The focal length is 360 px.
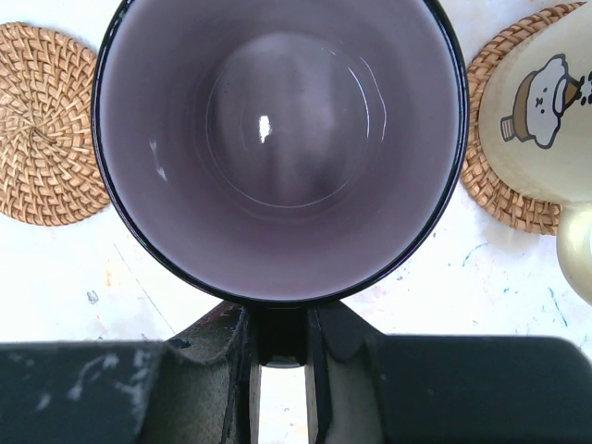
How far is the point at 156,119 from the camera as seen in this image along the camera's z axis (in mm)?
103

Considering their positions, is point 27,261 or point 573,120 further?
point 27,261

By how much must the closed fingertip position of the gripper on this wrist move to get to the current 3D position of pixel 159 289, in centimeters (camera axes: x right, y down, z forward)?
(-7.1, 1.5, 4.9)

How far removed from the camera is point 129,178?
0.092 metres

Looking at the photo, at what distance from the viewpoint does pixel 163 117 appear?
0.344ft

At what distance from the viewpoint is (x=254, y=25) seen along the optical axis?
11.1 centimetres

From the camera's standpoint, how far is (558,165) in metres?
0.124

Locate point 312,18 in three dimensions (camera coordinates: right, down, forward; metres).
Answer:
(0.005, -0.062, 0.109)

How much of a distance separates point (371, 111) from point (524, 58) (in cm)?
7.0

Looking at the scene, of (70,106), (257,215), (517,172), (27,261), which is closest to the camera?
(257,215)

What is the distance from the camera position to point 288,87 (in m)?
0.129

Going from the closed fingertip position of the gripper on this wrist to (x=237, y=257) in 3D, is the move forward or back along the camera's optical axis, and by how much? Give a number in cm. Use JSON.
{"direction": "back", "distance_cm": 4.9}

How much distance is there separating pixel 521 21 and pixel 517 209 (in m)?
0.087

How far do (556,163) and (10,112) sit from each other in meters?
0.243

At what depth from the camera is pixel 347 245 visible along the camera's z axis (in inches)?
4.02

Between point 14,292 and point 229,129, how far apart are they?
0.168 metres

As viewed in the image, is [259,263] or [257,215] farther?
[257,215]

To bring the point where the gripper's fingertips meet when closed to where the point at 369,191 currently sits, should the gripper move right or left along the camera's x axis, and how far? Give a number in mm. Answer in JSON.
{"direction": "right", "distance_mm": 27}

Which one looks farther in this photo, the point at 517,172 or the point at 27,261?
the point at 27,261

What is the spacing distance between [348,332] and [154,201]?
2.36 inches

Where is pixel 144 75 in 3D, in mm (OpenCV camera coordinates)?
(-39, -39, 94)

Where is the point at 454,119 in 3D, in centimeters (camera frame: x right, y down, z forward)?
(3.9, -2.6, 8.7)

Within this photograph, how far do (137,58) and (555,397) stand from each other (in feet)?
0.336

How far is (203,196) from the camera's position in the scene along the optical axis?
0.116m

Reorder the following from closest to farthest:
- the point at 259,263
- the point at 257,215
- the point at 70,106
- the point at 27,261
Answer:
1. the point at 259,263
2. the point at 257,215
3. the point at 70,106
4. the point at 27,261

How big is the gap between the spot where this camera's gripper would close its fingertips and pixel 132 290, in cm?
10.1

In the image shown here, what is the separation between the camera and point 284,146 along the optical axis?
0.135 m
